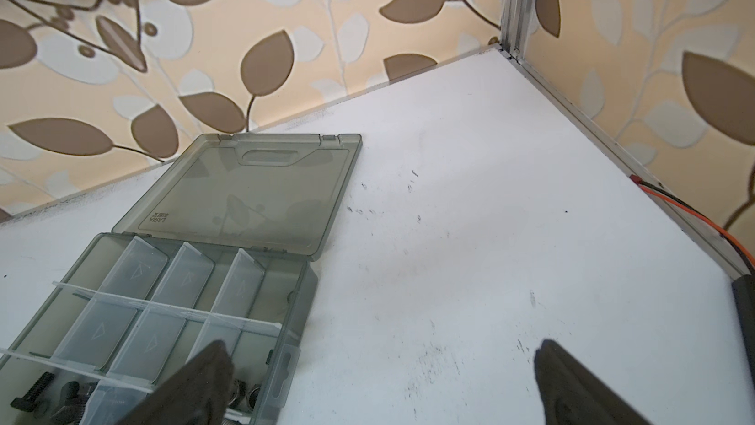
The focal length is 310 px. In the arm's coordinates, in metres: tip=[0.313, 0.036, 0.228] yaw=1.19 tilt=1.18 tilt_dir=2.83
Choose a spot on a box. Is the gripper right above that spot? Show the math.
Box: at (309, 295)
Going straight down, the gripper lands at: (428, 423)
Gap right in the image: about -0.114 m
Gap up in the image: about 0.104 m
Image right, in the arm's axes = (cos(yaw), sin(yaw)) = (cos(1.19), sin(1.19)) = (0.372, 0.928)
Image up, in the arm's axes = (-sin(yaw), cos(yaw)) = (-0.928, 0.372)
Move = gap right * image right + gap up * image up = -0.114 * (0.372, 0.928) + 0.104 * (-0.928, 0.372) = (-0.139, -0.067) m
New position = tip + move = (0.313, 0.036) + (-0.139, -0.067) = (0.174, -0.031) m
Length of the move = sqrt((-0.139)^2 + (-0.067)^2) = 0.154 m
Lined up (within 0.02 m)? 0.154 >= 0.02, so no
